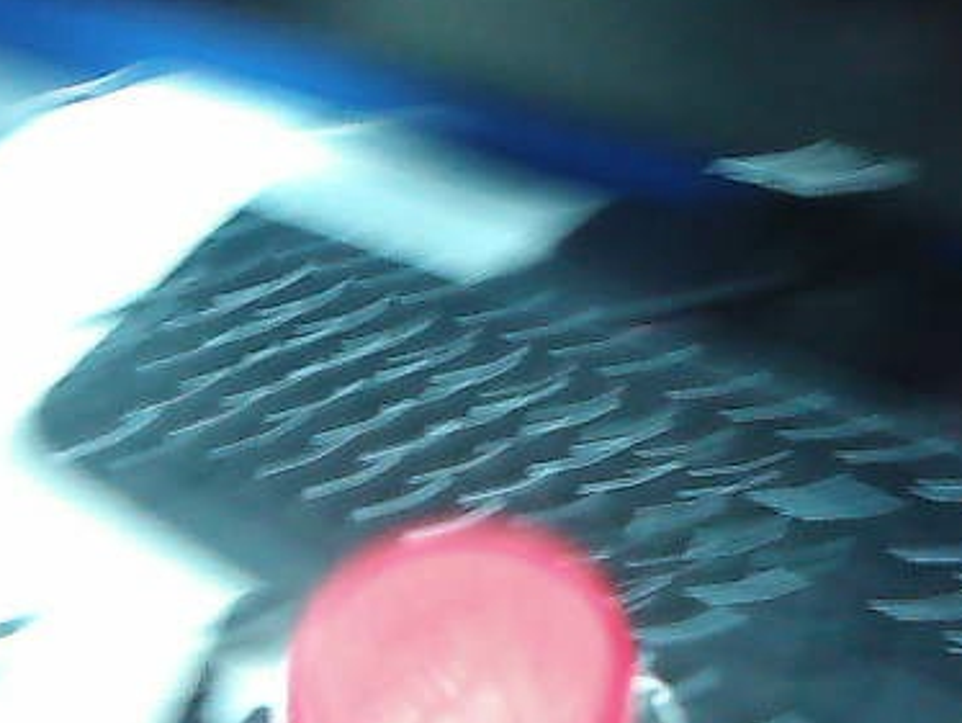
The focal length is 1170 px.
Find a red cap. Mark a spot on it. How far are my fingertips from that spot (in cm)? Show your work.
Where the fingertips would meet: at (453, 722), depth ≈ 9.6 cm
Red cap: at (464, 649), depth ≈ 10.0 cm
Forward = object depth - fingertip depth = 10.0 - 9.6 = 0.4 cm
Right of the fingertips ≈ 0.1 cm
Down from the fingertips ≈ -0.4 cm
Straight-line distance = √(forward² + right² + down²) = √(0.4² + 0.1² + (-0.4)²) = 0.6 cm
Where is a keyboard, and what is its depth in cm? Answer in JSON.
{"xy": [950, 670], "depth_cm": 31.9}
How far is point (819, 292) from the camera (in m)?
0.396
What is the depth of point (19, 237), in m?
0.508
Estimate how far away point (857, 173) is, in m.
0.316
